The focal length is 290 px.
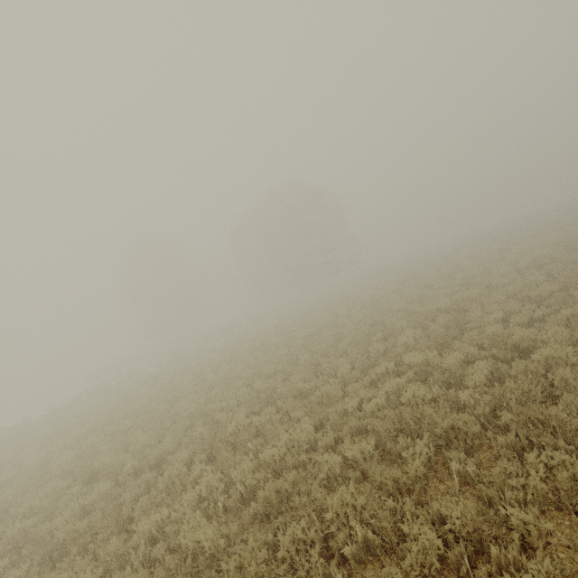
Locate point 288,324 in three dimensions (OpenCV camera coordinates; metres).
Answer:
(-0.03, 2.76, 22.36)

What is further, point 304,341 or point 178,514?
point 304,341

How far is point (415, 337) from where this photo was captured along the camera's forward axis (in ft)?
33.3

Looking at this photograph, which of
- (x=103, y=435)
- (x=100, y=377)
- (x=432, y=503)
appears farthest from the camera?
(x=100, y=377)

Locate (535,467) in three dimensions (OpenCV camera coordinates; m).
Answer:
(3.37, 2.44, 3.95)

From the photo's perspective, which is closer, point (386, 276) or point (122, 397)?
point (122, 397)

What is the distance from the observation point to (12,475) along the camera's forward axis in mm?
10430

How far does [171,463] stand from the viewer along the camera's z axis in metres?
7.48

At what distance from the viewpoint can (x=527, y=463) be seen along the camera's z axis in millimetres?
4012

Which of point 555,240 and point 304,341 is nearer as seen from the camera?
point 304,341

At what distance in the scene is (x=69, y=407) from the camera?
808 inches

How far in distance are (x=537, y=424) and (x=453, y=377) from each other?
2580 millimetres

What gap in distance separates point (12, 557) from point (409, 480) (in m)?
8.51

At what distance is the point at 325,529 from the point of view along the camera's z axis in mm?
4129

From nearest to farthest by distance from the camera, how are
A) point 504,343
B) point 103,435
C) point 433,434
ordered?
point 433,434
point 504,343
point 103,435

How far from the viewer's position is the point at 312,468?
5.54 meters

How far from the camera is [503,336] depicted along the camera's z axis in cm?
738

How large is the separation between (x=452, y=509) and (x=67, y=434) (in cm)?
1514
